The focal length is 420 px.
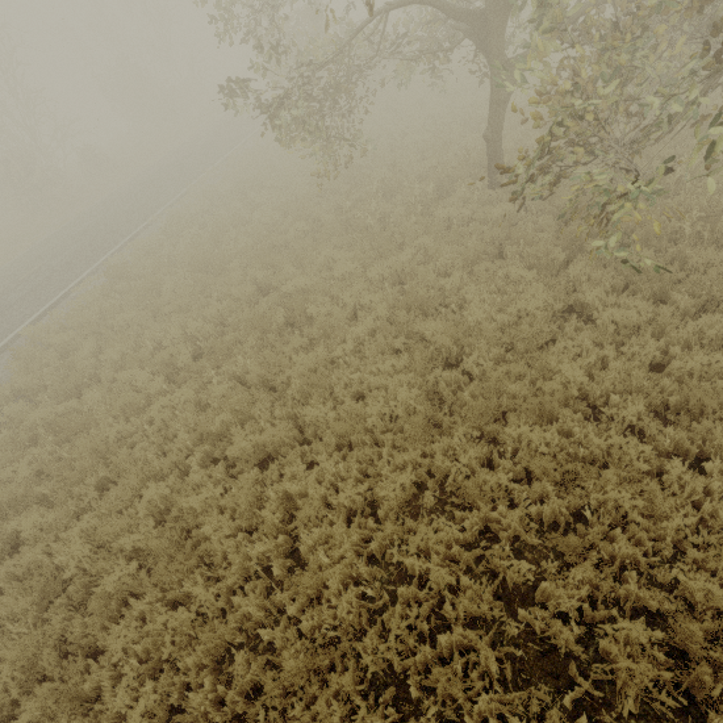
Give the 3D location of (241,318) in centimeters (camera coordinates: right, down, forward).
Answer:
(-279, -97, 995)

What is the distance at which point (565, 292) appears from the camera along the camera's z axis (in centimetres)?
729

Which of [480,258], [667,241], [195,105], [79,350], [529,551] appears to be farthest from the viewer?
[195,105]

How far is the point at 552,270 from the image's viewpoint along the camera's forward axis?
8.43 meters

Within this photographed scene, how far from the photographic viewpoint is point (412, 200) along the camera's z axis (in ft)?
38.7

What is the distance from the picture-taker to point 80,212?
78.5ft

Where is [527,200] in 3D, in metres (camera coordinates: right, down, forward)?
(4.11, -3.94, 10.43)

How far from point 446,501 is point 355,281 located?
220 inches

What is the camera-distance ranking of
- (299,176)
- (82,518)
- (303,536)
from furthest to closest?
(299,176) → (82,518) → (303,536)

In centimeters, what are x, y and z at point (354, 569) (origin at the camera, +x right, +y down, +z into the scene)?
(-8, 255, 502)

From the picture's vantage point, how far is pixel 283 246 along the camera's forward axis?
42.0 ft

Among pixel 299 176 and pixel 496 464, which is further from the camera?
pixel 299 176

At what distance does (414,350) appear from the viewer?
7.10 m

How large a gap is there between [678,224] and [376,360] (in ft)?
19.9

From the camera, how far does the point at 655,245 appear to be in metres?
7.73

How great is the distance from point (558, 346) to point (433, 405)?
2.16 meters

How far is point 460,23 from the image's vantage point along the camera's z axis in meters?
10.7

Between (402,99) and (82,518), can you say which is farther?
(402,99)

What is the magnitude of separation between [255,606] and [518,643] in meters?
3.04

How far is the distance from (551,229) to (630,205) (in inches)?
189

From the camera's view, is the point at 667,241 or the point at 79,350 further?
the point at 79,350

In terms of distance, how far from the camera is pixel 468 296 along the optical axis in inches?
326
